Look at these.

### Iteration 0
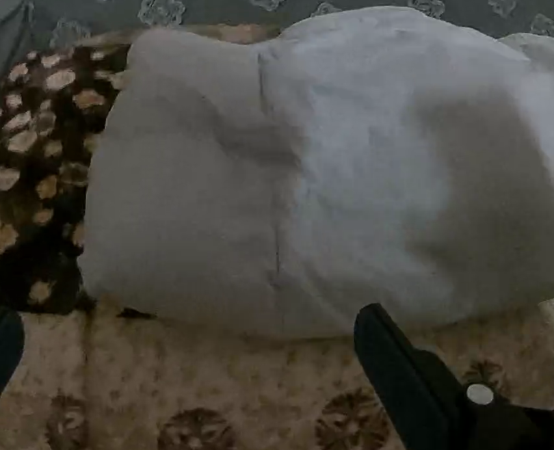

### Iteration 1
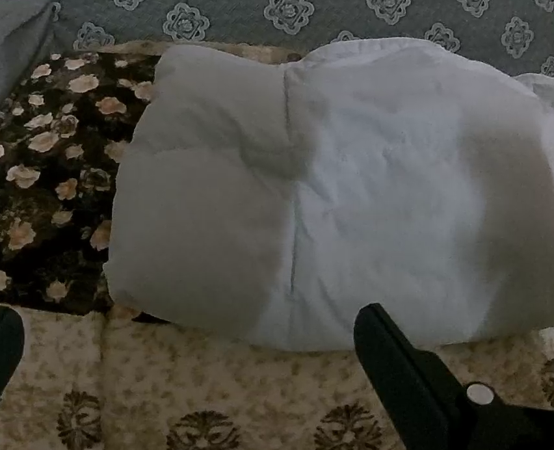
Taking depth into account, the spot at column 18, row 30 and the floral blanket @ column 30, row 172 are 13 in apart.
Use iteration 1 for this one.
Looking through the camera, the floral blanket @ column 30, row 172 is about 15 in away.
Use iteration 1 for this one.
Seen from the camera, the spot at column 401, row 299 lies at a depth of 10 in.
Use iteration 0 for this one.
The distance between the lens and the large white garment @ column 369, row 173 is 9 in.
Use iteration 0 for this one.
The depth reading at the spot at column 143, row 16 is 25 in.
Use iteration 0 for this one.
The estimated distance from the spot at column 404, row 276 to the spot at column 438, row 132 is 3 in.
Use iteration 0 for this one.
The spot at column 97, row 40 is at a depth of 23 in.
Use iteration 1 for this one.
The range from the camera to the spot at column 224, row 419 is 9 in.
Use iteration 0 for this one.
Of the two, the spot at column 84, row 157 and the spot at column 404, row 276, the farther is the spot at column 84, row 157.
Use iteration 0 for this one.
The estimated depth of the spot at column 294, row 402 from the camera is 9 in.
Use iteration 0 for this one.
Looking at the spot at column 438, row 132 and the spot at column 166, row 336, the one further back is the spot at column 166, row 336.
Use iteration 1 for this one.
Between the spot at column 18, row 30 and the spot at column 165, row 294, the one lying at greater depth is the spot at column 18, row 30.
